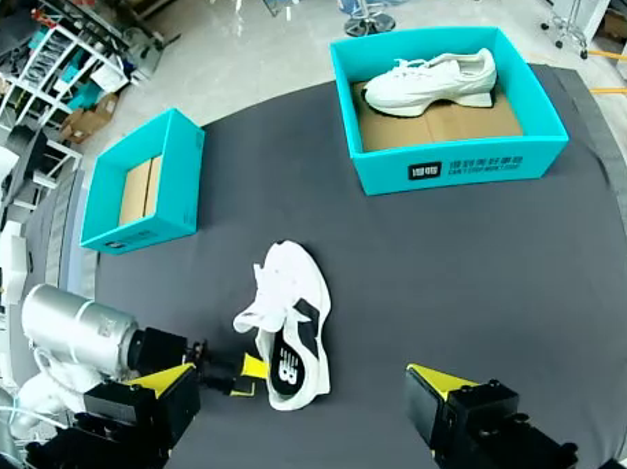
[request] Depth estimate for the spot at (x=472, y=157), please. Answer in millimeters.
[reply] 392
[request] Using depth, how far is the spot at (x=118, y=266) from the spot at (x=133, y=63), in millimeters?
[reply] 2980
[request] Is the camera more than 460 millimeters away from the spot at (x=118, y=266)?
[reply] yes
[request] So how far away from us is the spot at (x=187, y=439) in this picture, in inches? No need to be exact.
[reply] 20
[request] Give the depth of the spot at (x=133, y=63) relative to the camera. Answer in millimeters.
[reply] 2363
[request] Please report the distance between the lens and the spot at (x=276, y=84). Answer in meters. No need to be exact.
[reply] 1.79
